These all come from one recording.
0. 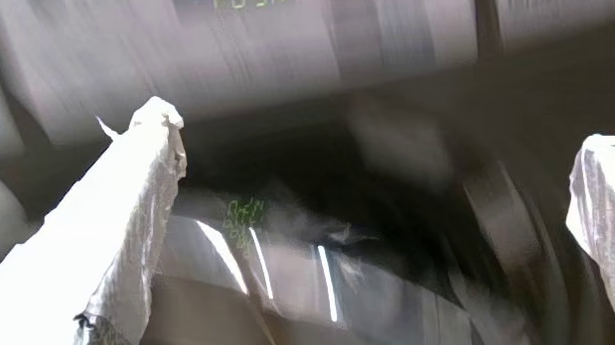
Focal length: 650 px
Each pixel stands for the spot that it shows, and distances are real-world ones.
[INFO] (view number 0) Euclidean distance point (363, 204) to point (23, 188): 0.232 meters
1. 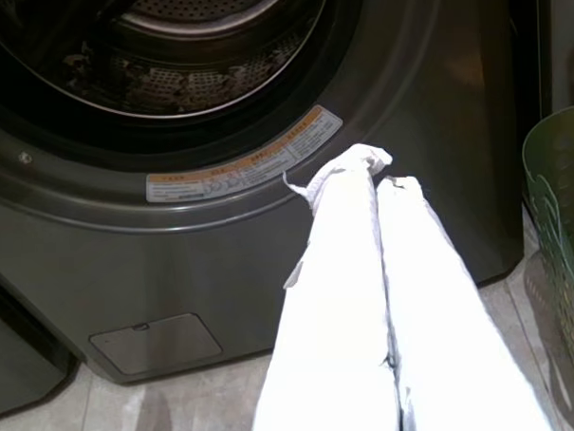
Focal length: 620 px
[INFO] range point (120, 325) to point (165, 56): 0.493 meters
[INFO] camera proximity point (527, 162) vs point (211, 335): point (527, 162)
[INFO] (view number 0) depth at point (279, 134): 0.434 meters
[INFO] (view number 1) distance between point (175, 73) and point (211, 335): 0.464 meters
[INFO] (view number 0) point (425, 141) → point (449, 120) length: 0.022 meters
